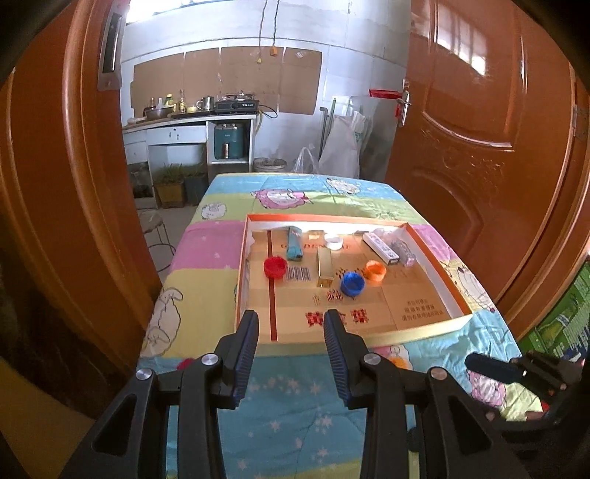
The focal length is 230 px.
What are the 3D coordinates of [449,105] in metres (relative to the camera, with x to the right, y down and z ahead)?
(0.577, -0.563, 0.541)

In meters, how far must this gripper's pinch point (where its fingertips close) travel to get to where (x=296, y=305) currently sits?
0.133

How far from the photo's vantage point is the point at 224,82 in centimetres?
147.3

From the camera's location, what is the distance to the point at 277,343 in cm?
19.1

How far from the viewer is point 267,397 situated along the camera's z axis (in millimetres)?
178

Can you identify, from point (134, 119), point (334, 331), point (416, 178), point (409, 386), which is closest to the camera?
point (409, 386)

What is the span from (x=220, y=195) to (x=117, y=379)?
42.6cm

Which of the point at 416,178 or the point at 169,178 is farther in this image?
the point at 169,178

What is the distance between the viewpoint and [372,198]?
551 mm

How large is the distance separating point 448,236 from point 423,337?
62.4 cm

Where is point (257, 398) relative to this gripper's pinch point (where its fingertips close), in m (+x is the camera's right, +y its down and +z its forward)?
(-0.032, 0.094, 0.046)

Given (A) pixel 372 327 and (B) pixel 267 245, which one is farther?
(B) pixel 267 245

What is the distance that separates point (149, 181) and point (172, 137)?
47.2 cm

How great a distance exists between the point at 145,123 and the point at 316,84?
146.3cm

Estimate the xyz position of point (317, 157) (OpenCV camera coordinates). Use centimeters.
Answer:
(21.7, -90.0, 188.5)

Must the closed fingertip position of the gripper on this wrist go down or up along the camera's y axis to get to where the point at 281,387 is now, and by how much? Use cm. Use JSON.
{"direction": "down", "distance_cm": 8.7}

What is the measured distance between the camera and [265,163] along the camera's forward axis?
1.820 meters

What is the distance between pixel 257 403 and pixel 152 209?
6.478ft

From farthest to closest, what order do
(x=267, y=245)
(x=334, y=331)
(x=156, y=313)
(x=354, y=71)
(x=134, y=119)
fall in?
1. (x=354, y=71)
2. (x=134, y=119)
3. (x=267, y=245)
4. (x=156, y=313)
5. (x=334, y=331)

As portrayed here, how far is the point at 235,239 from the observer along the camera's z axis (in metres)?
0.355

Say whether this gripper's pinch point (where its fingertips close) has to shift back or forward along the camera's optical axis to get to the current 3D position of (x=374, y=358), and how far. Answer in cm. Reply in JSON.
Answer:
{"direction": "back", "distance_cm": 5.3}

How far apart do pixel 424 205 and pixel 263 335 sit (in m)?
0.863

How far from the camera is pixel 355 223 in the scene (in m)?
0.383

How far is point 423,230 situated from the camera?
17.89 inches

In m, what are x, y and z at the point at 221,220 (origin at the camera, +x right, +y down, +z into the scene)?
(-0.132, -0.067, 0.396)

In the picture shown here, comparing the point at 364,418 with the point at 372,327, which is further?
the point at 372,327

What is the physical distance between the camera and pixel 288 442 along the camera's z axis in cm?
14.6
